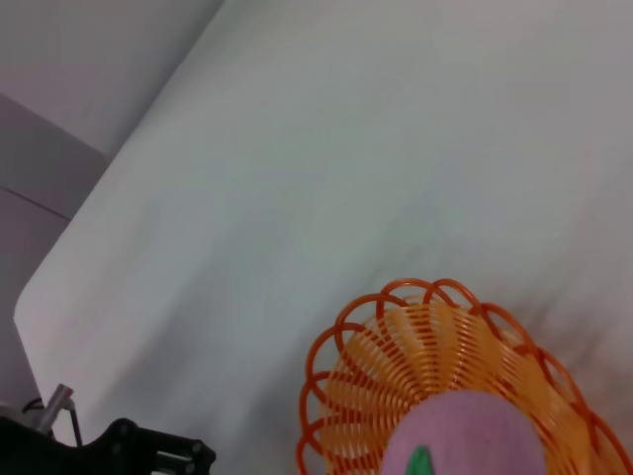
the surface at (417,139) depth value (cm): 40
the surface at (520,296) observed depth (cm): 31
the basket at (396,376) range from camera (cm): 31
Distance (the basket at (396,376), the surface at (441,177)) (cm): 13
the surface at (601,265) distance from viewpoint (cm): 29
